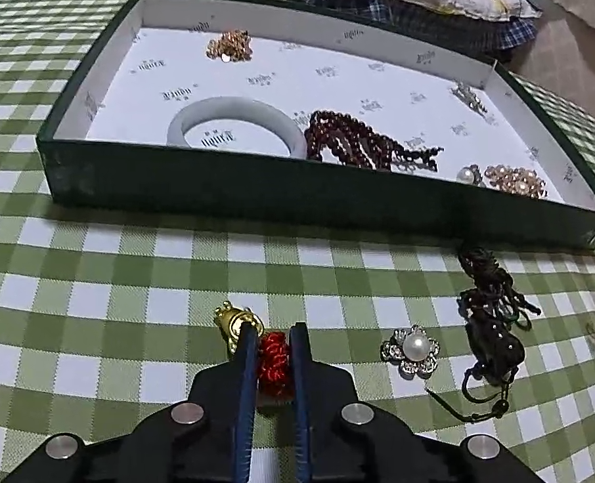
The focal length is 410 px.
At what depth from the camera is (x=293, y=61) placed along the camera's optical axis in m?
0.280

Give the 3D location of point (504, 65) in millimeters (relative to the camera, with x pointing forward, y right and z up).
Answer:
(1490, 920, 765)

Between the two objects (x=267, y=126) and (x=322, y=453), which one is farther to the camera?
(x=267, y=126)

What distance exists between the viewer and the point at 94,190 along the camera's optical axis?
14.5 centimetres

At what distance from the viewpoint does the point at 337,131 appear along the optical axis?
0.706ft

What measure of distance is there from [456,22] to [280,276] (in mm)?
986

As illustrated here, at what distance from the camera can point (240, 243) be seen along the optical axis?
0.528 ft

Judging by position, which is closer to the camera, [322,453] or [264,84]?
[322,453]

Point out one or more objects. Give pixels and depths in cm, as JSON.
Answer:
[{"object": "dark beaded pendant", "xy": [494, 330], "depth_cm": 15.0}, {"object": "pearl brooch", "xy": [412, 350], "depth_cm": 14.1}, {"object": "green tray", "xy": [274, 197], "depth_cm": 16.0}, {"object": "red knotted charm", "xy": [274, 360], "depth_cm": 11.4}]

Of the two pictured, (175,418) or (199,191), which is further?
(199,191)

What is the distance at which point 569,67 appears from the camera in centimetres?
129.2

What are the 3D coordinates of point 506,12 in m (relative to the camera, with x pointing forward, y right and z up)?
(1.062, 0.711, 0.758)

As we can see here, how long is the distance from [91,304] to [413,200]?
134 millimetres

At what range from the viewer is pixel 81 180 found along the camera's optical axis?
0.139 meters

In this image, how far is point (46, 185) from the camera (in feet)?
0.503

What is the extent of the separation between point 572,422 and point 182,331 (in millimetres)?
175

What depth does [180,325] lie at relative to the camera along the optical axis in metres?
0.131

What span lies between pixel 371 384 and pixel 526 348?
0.085 meters
